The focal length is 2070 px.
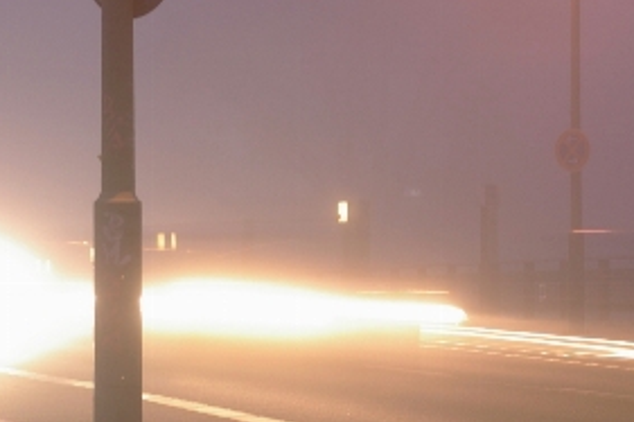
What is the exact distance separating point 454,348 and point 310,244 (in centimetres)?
4498

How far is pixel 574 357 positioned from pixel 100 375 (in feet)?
59.9

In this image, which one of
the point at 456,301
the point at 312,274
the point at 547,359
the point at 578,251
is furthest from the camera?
the point at 312,274

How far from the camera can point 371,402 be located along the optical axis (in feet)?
71.7

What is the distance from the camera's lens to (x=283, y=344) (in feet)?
115

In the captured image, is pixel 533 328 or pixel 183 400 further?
pixel 533 328

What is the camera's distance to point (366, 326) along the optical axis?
34.8 m

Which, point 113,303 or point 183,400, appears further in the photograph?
point 183,400

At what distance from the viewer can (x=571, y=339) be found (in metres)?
32.3

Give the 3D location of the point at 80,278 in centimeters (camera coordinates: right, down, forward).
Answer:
(-722, 207, 6291)

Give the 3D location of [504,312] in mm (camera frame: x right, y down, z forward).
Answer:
(4183, 2267, 46454)

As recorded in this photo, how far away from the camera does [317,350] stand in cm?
3268

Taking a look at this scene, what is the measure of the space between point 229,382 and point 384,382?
1876 millimetres

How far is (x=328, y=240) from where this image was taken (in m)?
78.0

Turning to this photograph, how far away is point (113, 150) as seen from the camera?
1203 cm

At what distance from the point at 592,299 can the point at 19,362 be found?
80.6 feet

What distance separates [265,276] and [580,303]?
2044cm

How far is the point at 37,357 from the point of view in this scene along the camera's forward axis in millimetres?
29925

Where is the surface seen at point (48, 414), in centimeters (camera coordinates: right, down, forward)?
(-262, 198, 2019)

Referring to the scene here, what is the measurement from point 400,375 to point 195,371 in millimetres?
2815

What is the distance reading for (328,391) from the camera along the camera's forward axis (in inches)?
925

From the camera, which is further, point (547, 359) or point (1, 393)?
point (547, 359)

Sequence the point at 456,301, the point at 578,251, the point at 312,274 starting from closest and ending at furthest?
the point at 578,251, the point at 456,301, the point at 312,274
